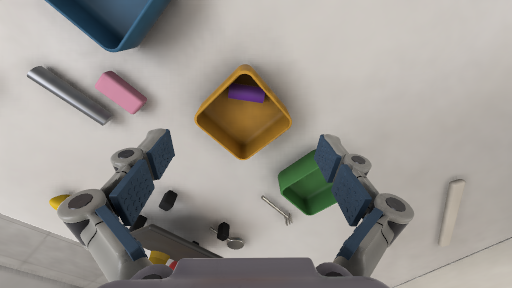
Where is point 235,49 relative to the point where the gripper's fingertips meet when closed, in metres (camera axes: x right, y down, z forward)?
(-0.013, -0.092, 0.043)

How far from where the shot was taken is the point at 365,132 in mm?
240

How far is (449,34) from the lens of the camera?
18.3 centimetres

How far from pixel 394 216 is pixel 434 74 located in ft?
0.695

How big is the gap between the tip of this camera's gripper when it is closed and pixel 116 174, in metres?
0.079

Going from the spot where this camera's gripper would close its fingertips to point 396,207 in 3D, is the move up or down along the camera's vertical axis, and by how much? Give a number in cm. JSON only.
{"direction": "down", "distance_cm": 2.8}

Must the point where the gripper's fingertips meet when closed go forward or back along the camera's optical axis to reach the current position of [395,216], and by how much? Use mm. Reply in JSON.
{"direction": "back", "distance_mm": 61}

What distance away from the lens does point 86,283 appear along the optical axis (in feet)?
6.515

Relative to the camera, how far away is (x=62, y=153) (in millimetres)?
241

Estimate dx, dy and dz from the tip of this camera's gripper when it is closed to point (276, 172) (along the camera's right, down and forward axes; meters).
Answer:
(0.037, 0.041, 0.132)

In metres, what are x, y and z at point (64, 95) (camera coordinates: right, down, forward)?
(-0.190, -0.048, 0.186)

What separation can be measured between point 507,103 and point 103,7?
0.441 metres

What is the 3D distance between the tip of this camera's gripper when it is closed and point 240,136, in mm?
94

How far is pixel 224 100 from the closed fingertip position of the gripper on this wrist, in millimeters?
87

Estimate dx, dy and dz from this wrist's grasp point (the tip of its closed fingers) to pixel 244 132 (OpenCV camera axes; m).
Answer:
(-0.007, -0.014, 0.090)

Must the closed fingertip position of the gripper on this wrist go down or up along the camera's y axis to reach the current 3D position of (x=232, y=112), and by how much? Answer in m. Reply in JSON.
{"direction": "up", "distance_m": 0.036}

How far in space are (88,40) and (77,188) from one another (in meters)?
0.218

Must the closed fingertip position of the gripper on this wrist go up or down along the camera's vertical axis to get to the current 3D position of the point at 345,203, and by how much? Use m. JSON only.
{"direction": "down", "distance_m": 0.033}

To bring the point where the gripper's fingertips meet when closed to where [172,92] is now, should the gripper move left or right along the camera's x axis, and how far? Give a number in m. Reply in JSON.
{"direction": "left", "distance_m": 0.084}

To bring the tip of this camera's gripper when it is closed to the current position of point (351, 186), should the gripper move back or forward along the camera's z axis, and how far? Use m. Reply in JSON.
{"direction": "back", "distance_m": 0.043}
